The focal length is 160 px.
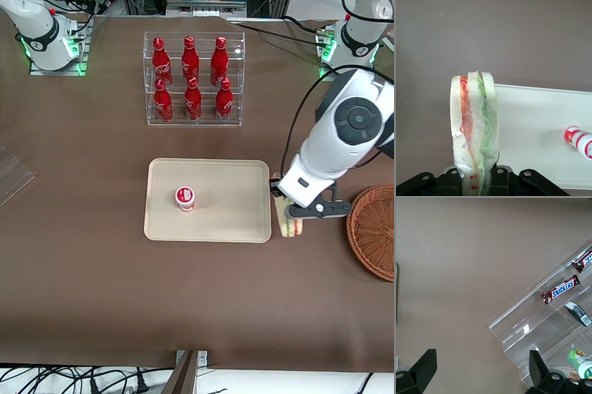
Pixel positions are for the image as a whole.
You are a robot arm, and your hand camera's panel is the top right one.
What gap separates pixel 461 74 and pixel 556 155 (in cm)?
32.1

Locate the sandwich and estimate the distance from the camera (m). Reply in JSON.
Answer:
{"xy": [474, 130], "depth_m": 0.130}

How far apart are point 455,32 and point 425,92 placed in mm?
157

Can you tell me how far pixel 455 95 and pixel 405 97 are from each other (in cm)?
27.3

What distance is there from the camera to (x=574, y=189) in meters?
0.437

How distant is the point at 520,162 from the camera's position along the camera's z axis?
1.358 feet

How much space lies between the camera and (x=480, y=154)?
0.116 m

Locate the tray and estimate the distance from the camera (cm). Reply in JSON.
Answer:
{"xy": [541, 134], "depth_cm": 40.9}

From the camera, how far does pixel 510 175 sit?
0.115m

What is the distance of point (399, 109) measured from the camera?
374 mm

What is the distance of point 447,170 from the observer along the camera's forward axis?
12.0 centimetres

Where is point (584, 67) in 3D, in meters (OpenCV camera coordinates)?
(0.226, -0.077, 0.401)

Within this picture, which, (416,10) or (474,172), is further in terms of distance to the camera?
(416,10)

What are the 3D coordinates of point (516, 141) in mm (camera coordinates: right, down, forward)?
(57, 112, 406)

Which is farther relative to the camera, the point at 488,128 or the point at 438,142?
the point at 438,142

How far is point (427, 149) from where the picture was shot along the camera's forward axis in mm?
393

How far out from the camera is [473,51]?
37.3 cm

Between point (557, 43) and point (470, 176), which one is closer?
point (470, 176)

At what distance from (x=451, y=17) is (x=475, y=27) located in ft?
0.195
